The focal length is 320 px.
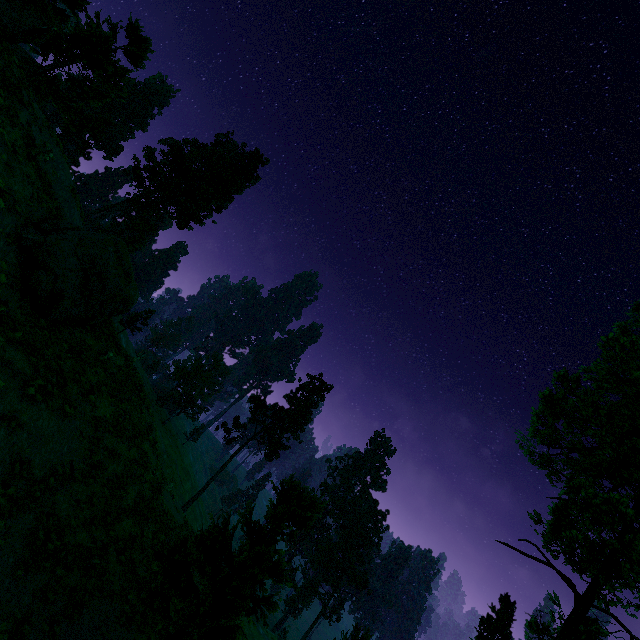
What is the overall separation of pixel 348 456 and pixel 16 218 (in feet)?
244

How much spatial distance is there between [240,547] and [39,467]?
7.11 metres

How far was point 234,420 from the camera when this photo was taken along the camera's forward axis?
142ft

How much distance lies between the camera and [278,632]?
71.2 m

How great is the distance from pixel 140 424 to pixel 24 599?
7.65 metres

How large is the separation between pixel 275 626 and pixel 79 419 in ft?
254

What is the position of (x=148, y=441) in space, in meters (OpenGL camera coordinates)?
(-9.02, -6.39, -16.83)

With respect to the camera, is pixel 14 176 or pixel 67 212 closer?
pixel 14 176

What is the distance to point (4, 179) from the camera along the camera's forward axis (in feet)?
35.1

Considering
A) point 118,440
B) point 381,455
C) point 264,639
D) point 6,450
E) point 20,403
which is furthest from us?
point 381,455

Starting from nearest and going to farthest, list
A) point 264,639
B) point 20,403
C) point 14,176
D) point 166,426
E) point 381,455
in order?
point 20,403, point 14,176, point 264,639, point 166,426, point 381,455

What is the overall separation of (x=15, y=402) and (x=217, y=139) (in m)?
60.8

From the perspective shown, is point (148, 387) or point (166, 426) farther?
point (148, 387)

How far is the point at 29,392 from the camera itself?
9.77m

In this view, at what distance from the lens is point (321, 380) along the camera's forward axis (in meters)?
48.2

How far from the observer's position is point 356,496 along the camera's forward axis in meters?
65.7

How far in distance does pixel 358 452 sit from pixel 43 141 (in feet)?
244

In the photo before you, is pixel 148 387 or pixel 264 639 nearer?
pixel 264 639

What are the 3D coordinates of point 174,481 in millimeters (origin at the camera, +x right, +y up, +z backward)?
(-18827, -20897, -41406)

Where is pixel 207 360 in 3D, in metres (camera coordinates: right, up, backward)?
(-21.83, -7.86, -62.09)

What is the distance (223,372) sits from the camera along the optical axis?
7544 centimetres

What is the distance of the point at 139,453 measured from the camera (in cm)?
1562

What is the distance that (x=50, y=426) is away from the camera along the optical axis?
10727mm
